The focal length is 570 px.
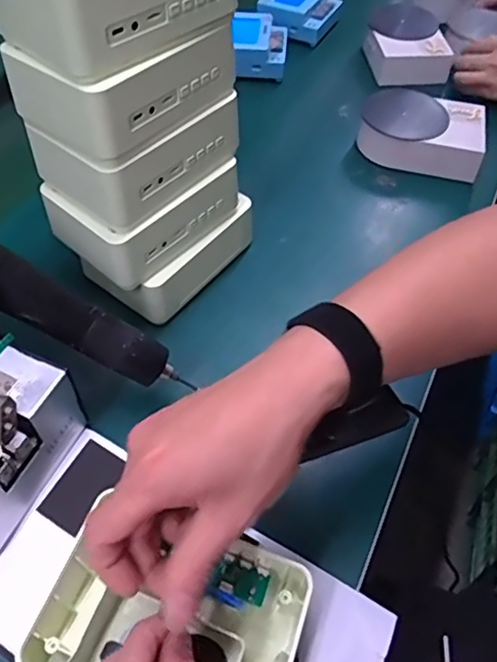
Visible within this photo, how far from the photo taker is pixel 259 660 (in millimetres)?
363

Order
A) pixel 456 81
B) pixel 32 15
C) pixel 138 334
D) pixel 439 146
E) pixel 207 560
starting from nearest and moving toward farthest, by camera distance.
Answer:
pixel 207 560, pixel 32 15, pixel 138 334, pixel 439 146, pixel 456 81

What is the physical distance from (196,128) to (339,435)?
24.6cm

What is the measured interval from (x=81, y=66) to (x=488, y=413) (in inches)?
42.42

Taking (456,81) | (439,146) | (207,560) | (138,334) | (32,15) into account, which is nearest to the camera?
(207,560)

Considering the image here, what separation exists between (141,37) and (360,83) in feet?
1.595

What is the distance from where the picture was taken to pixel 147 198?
0.415 m

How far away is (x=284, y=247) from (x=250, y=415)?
0.313 meters

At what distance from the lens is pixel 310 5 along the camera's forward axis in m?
0.782

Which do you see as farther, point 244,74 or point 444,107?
point 244,74

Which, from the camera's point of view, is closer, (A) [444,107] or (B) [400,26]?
(A) [444,107]

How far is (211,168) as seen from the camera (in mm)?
454

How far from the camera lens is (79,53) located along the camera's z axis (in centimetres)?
31.8

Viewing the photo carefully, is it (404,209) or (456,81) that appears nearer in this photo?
(404,209)

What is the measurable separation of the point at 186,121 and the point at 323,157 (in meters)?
0.309

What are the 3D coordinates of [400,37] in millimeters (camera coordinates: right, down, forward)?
(210, -404, 752)

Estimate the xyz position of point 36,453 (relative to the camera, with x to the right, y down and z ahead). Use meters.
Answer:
(-0.142, 0.081, 0.388)

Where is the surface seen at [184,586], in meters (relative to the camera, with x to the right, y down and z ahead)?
(-0.031, 0.122, 0.287)

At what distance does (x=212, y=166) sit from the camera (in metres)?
0.455

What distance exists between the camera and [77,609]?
37.2cm

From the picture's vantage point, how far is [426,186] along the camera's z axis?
2.057 feet

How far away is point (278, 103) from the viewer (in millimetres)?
739

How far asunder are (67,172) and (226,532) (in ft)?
0.913
